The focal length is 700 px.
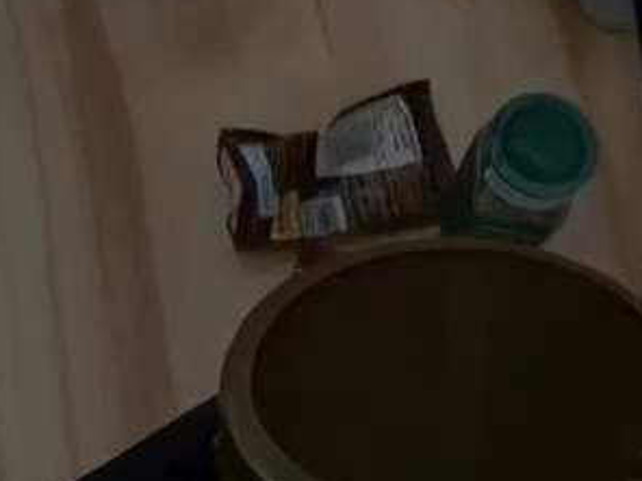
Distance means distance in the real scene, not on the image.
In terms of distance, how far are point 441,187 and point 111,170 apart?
0.567 ft

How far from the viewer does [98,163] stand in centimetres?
38.1

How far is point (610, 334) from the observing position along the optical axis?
3.47 inches

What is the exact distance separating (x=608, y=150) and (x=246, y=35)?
8.38 inches

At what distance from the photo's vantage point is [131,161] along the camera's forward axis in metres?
0.381

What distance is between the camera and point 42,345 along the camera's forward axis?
34.9cm

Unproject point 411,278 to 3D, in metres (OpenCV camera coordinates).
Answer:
(0.013, 0.005, 0.096)

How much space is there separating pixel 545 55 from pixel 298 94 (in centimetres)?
14.5

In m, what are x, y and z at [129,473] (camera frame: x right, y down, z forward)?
(-0.020, 0.025, 0.074)

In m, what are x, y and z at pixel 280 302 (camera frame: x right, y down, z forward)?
(-0.005, 0.008, 0.092)

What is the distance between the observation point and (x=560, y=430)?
0.271ft

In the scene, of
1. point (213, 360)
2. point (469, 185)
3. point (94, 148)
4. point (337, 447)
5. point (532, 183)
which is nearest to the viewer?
point (337, 447)

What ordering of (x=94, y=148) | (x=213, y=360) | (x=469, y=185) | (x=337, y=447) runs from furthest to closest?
(x=94, y=148), (x=213, y=360), (x=469, y=185), (x=337, y=447)

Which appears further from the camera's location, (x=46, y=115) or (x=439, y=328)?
(x=46, y=115)

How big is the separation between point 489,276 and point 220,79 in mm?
326

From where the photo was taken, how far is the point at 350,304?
94 millimetres

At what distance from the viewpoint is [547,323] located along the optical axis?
9.2cm

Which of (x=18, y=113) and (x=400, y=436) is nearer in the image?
(x=400, y=436)

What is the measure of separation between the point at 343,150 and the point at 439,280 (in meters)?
0.278

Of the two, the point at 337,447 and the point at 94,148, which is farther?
the point at 94,148

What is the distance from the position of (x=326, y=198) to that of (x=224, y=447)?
0.288 metres

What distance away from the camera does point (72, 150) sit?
38.3cm

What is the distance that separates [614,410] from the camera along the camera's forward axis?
0.267 feet
